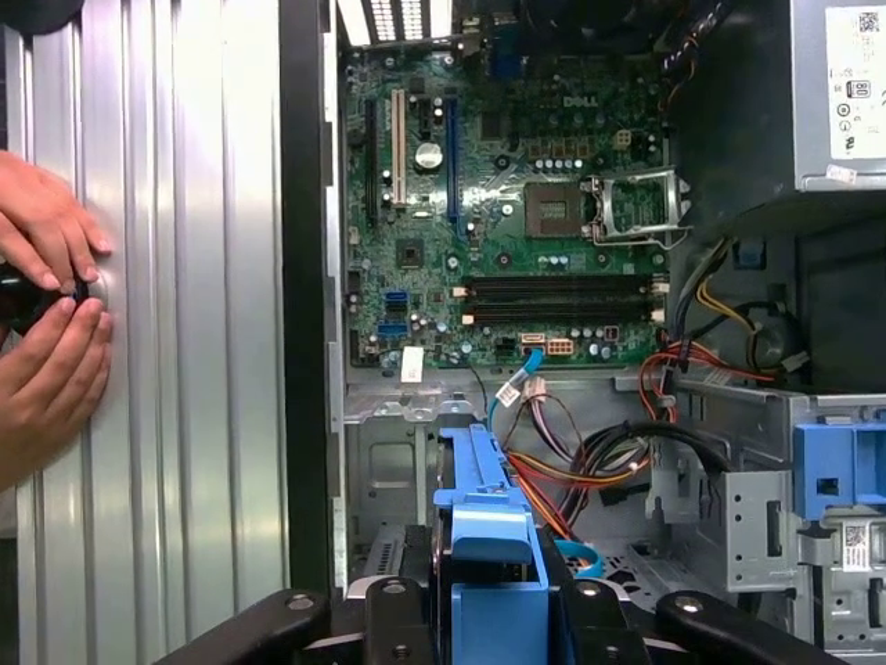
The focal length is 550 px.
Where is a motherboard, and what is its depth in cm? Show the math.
Position in the image: (505, 201)
Edges: (509, 65), (509, 365)
Span in the image = 365 - 65 = 300 px
Physical span ≈ 22.8 cm
Depth = focal length × physical span / span in the image = 550 × 22.8 / 300 = 41.8 cm
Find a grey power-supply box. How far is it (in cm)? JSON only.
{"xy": [780, 114], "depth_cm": 29.0}
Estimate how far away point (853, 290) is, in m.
0.368
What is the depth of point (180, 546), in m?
0.436
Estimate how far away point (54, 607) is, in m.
0.433
